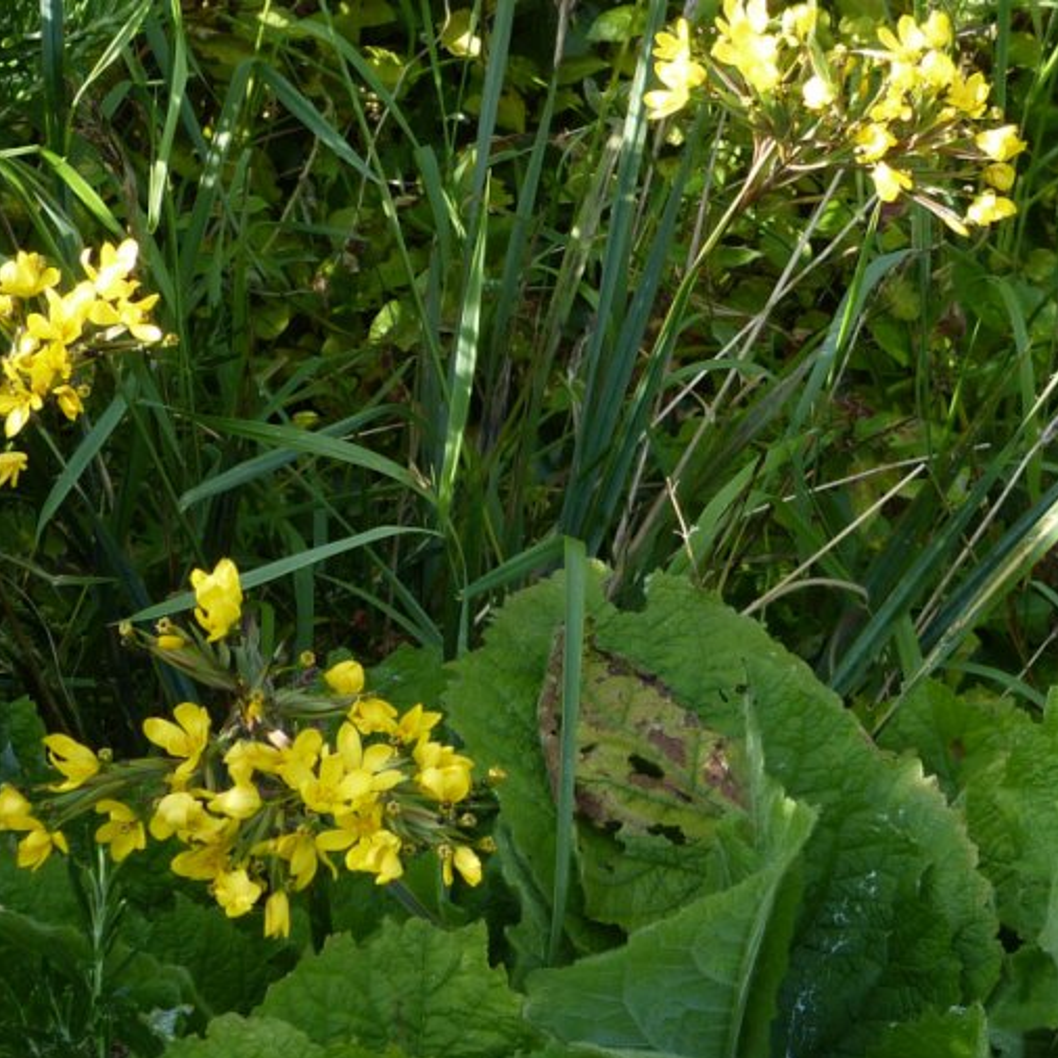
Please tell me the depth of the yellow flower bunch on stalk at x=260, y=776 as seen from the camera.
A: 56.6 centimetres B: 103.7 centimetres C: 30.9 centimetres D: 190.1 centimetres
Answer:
B
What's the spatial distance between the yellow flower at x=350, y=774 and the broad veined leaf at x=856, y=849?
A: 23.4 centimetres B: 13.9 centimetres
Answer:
A
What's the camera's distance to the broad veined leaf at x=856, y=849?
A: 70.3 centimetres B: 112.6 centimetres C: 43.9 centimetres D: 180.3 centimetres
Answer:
B
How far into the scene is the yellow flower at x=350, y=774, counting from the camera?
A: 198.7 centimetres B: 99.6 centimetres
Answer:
B
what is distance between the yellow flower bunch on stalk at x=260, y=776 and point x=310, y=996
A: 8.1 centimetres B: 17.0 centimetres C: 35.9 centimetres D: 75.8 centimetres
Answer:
A
